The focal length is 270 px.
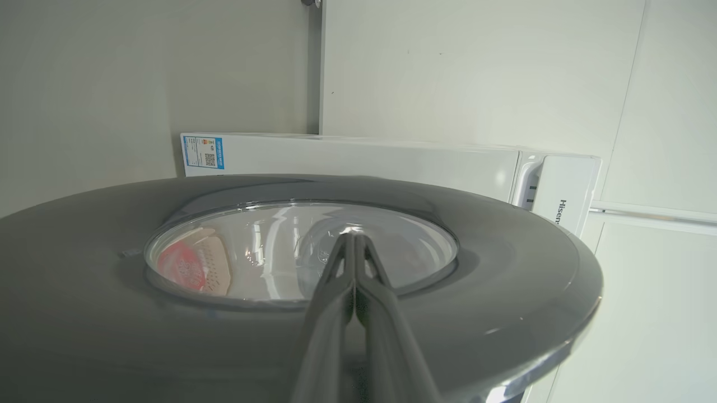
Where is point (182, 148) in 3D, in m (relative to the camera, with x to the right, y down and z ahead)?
(-0.374, -0.137, 0.567)

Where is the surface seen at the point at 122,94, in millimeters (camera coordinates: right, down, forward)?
(-416, -208, 459)

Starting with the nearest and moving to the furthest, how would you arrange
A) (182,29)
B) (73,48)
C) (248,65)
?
(73,48) → (182,29) → (248,65)

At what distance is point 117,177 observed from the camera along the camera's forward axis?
1.523 feet

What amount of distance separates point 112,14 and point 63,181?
0.946 feet

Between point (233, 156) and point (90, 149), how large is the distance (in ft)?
0.716

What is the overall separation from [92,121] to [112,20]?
0.176 m

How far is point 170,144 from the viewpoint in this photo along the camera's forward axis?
557mm

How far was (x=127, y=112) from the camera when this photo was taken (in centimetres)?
47.0

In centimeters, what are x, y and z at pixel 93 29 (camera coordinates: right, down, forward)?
(-42.4, -29.1, 40.2)

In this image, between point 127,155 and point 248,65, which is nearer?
point 127,155

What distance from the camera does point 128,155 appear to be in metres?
0.479

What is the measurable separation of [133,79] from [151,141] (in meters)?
0.112

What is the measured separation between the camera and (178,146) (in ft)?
1.886

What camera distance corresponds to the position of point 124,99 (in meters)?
0.463

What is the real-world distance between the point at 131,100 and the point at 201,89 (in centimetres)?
17.2

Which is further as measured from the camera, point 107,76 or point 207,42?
point 207,42

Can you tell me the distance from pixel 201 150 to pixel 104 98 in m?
0.169

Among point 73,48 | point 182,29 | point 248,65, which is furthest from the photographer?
point 248,65

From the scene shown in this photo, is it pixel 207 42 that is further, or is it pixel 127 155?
pixel 207 42

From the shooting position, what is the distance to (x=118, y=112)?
0.455 metres

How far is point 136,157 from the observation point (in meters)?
0.494

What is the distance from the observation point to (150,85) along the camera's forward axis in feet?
1.653
